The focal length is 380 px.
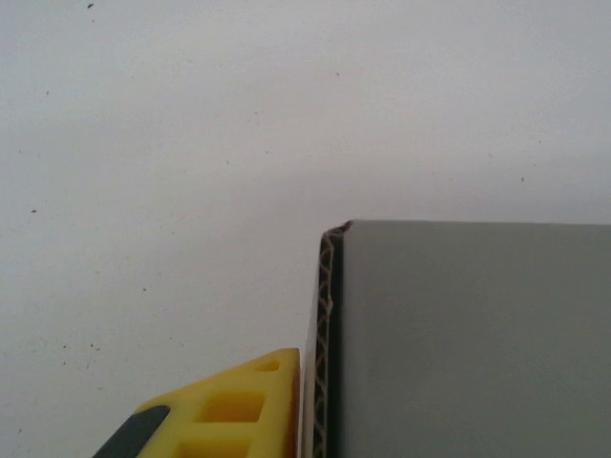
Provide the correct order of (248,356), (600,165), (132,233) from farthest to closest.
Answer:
(600,165) > (132,233) > (248,356)

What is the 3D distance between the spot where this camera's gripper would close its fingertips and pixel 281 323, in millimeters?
54

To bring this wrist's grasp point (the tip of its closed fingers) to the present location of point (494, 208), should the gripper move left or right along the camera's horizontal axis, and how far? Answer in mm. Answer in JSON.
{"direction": "right", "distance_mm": 88}

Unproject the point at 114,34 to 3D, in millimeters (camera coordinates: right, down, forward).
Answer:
(-114, -117, 224)

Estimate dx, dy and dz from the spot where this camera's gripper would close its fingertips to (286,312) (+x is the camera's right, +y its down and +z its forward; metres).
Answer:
(-0.008, -0.001, 0.055)

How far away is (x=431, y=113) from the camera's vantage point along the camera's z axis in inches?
7.98

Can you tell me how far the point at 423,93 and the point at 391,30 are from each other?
0.191 ft

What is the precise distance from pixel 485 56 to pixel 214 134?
17.1cm

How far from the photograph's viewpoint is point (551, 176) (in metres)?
0.186

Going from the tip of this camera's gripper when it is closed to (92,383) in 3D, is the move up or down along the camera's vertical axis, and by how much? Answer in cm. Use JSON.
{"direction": "down", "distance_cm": 2.1}

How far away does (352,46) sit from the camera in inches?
8.94

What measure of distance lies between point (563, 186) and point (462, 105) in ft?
0.218

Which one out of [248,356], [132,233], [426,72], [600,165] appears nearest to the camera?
[248,356]

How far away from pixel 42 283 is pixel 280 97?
0.468 feet

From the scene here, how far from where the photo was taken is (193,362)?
0.138 m

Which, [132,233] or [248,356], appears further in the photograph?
[132,233]

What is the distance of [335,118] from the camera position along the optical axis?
0.650ft

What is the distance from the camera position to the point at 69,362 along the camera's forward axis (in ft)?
0.447

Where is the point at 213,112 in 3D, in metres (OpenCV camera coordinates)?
(-0.047, -0.062, 0.197)

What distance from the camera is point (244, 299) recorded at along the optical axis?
0.150 metres

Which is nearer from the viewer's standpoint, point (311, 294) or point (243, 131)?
point (311, 294)

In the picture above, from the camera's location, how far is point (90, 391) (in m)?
0.132

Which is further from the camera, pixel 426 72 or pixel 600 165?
pixel 426 72

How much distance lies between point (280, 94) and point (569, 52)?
185mm

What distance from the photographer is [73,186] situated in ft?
0.564

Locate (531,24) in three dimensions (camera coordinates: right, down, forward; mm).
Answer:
(151, -135, 245)

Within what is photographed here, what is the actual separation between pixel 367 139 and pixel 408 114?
0.098ft
